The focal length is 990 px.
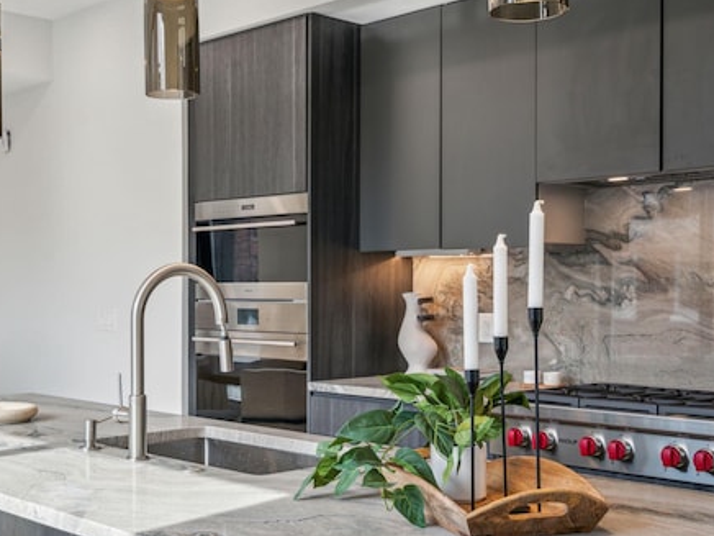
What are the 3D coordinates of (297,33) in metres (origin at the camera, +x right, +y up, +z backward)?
(-0.24, 0.95, -4.05)

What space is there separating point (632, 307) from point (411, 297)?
92 cm

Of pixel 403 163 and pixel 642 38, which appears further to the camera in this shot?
pixel 403 163

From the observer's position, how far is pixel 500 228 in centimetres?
365

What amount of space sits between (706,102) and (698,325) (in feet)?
2.61

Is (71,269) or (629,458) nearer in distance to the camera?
(629,458)

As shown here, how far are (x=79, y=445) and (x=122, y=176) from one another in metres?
2.67

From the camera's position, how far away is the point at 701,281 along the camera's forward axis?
3441 mm

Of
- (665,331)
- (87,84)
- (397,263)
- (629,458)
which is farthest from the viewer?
(87,84)

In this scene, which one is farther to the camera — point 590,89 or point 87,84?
point 87,84

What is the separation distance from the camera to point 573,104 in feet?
11.2

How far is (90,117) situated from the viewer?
5.12 m

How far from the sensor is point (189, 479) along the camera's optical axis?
2.01 m

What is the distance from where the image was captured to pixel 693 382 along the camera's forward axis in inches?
135

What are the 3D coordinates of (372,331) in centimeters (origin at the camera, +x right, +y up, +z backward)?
(7, -27, -422)

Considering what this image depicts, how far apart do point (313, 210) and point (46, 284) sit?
2139 millimetres

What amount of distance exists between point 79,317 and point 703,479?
3441 millimetres

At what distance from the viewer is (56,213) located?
5.36 m

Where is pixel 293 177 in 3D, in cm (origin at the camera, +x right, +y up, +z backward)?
(-26, 37, -405)

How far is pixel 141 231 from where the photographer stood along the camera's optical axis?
4.79m

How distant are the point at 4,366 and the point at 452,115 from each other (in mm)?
3356

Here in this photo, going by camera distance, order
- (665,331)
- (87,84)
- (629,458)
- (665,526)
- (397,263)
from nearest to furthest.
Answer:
1. (665,526)
2. (629,458)
3. (665,331)
4. (397,263)
5. (87,84)

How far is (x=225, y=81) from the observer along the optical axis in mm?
4370
